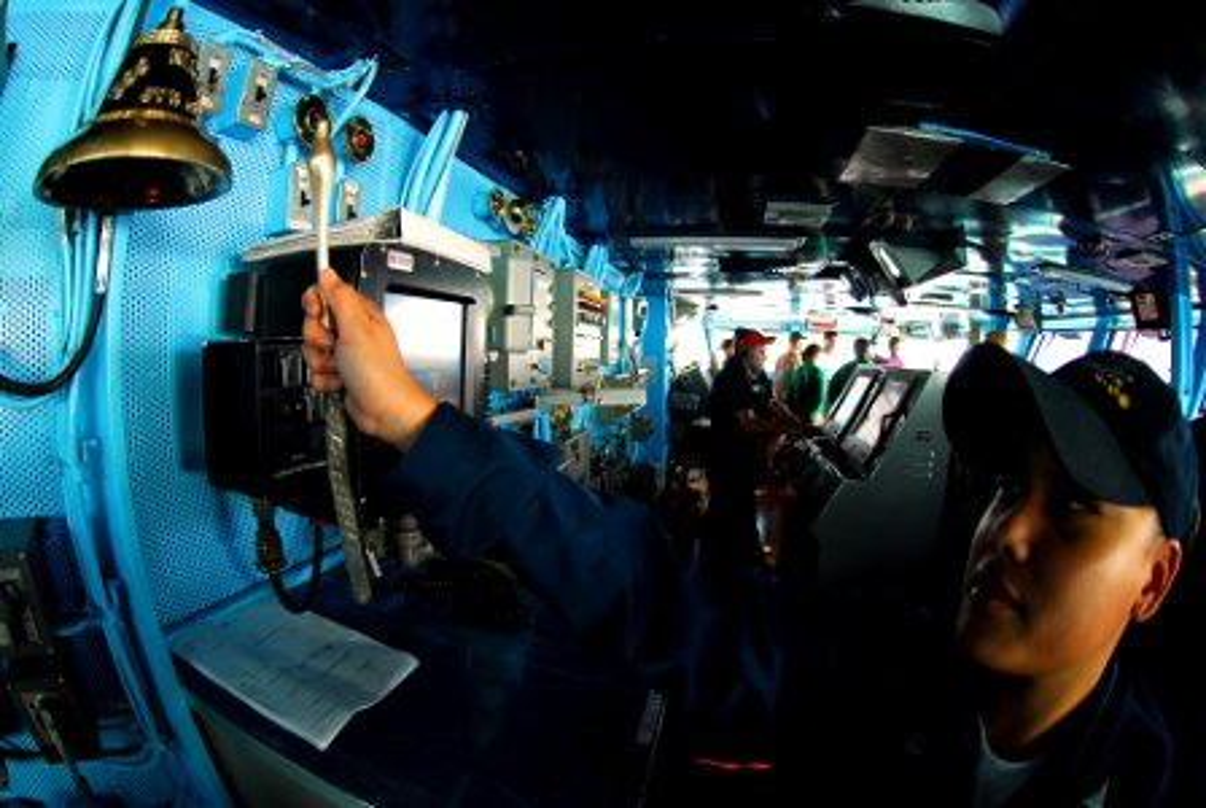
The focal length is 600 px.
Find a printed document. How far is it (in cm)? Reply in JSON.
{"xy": [294, 666], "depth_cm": 68.5}
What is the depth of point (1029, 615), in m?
0.41
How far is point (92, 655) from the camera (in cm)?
70.6
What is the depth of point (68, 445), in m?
0.65
